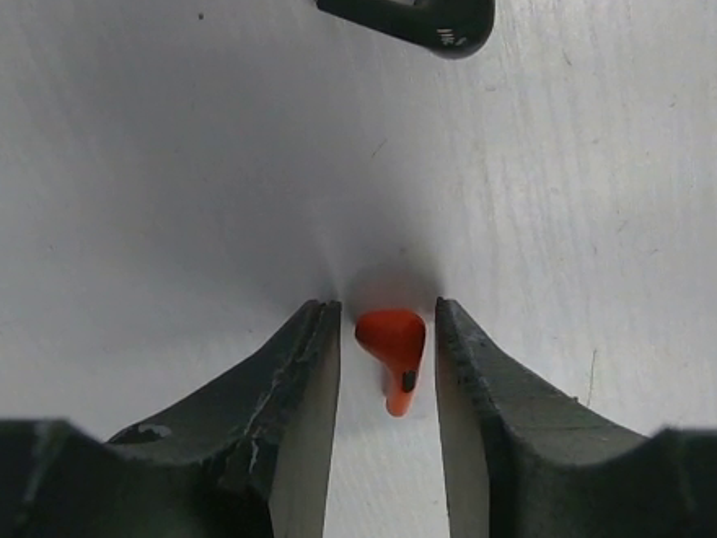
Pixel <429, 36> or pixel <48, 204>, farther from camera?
pixel <48, 204>
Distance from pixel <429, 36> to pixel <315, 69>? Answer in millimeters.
24
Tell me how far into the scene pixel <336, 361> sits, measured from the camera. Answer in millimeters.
139
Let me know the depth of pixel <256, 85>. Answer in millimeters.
125
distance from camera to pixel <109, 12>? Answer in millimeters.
118
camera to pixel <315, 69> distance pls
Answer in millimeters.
124
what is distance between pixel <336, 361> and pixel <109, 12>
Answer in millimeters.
82
